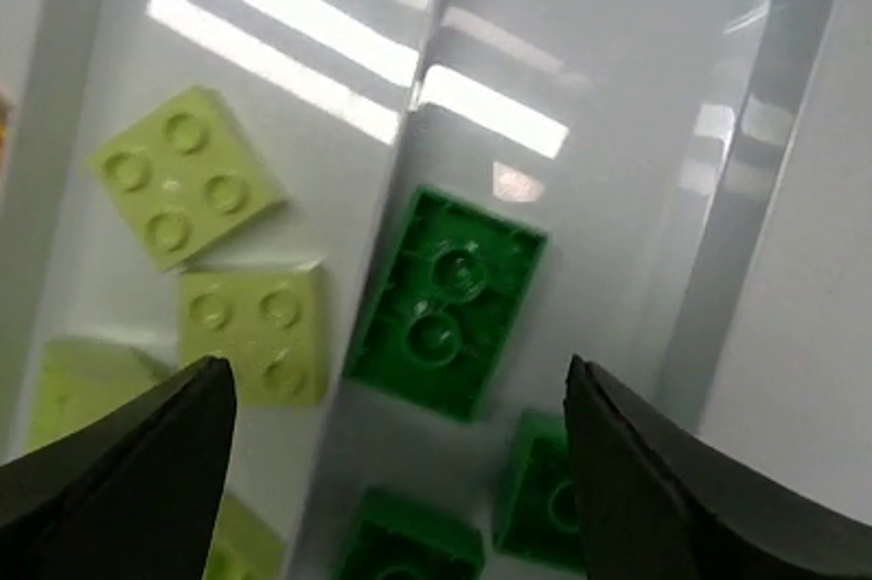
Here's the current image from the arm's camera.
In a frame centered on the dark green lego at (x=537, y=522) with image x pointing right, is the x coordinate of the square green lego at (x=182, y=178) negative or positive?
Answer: negative
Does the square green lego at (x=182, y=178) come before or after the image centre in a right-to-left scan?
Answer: after
